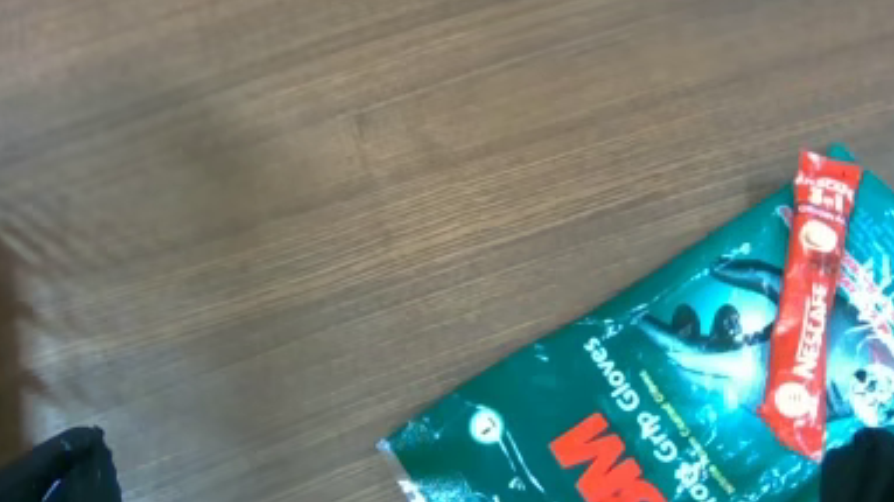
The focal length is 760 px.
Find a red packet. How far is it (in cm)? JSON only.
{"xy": [794, 407], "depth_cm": 34.3}
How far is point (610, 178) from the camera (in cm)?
41.8
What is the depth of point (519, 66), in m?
0.451
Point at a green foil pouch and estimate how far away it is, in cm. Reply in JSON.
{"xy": [608, 489], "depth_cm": 32.8}
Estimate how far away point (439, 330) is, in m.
0.379
